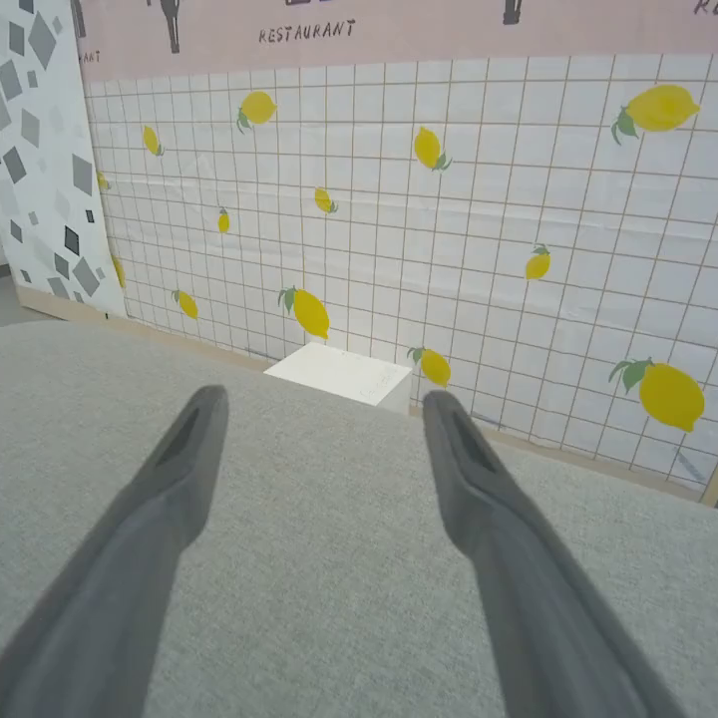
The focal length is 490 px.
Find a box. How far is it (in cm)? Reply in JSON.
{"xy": [342, 375], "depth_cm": 85.4}
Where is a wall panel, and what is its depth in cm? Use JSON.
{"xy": [467, 199], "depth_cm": 71.2}
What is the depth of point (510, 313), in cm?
73.6
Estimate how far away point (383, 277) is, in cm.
83.3
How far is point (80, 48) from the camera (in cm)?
100.7
